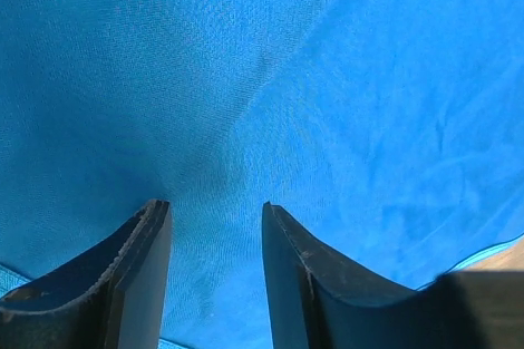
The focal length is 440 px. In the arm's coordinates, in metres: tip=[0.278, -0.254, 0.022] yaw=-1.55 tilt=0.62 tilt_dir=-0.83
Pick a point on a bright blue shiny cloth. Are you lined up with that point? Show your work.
Bright blue shiny cloth: pixel (353, 59)
Spot straight below the gripper: (196, 195)
Gap right in the image ≈ 0.067 m
Gap up in the image ≈ 0.042 m
Image right, in the arm's axes = (cos(yaw), sin(yaw)) = (cos(-1.55), sin(-1.55)) = (0.021, -1.000)
Image up, in the arm's axes = (-sin(yaw), cos(yaw)) = (1.000, 0.021)
Move = gap right × image right + gap up × image up = 0.067 × (0.021, -1.000) + 0.042 × (1.000, 0.021) = (0.043, -0.066) m
New position = tip + move = (0.278, -0.254) + (0.043, -0.066) = (0.321, -0.320) m
Distance to move = √(0.043² + (-0.066)²) = 0.079 m
Lined up (within 0.02 m)? 0.079 ≥ 0.02, so no
